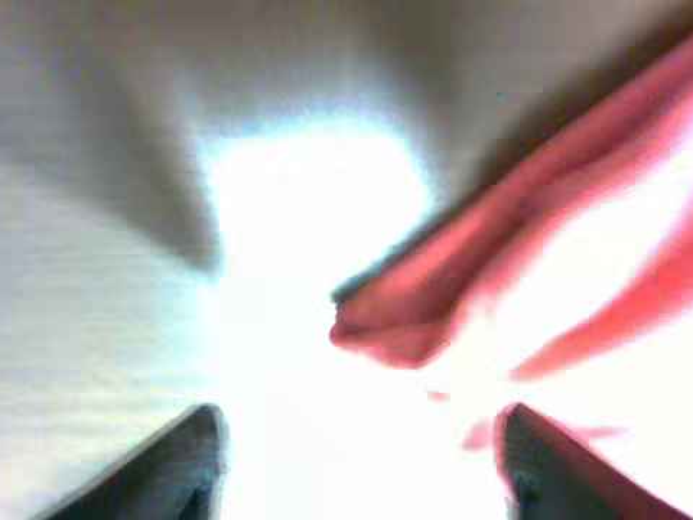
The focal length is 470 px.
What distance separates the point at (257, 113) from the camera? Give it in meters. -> 0.102 meters
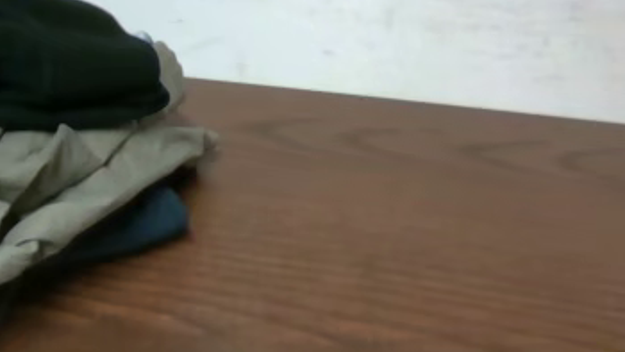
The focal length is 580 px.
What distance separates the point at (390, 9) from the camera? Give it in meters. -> 0.578 meters
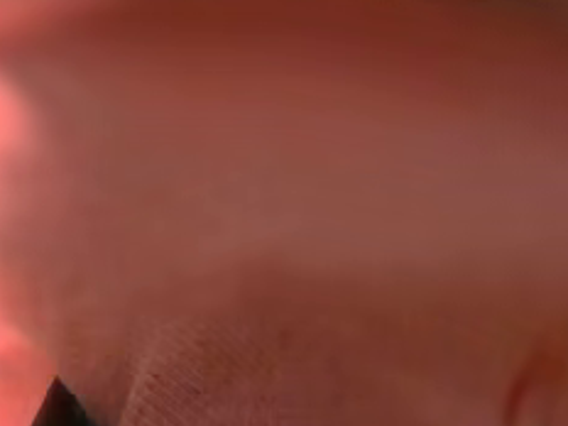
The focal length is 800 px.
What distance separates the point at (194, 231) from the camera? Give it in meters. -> 0.252 meters
